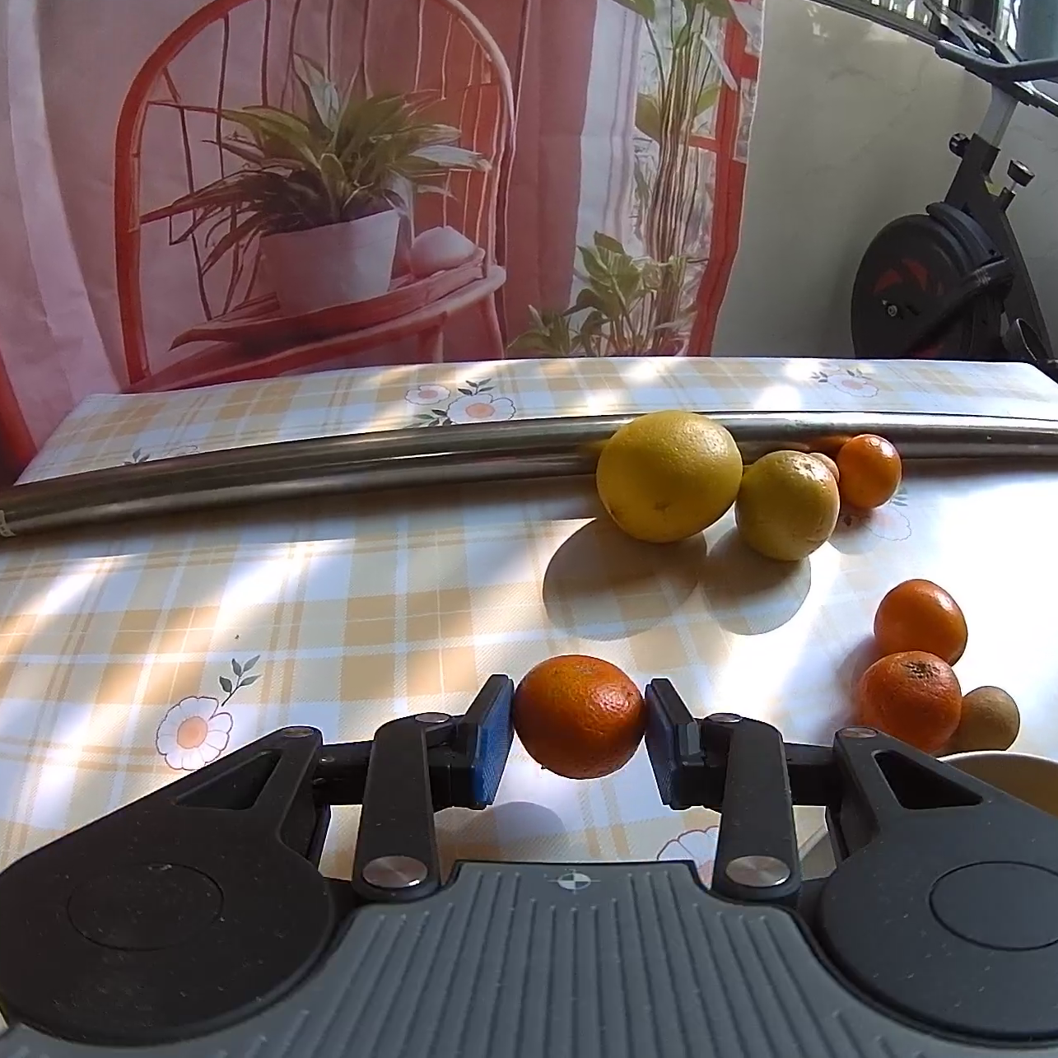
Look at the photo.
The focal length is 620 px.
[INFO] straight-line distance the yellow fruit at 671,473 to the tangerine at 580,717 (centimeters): 12
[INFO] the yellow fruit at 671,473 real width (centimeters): 6
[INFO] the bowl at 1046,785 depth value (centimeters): 15
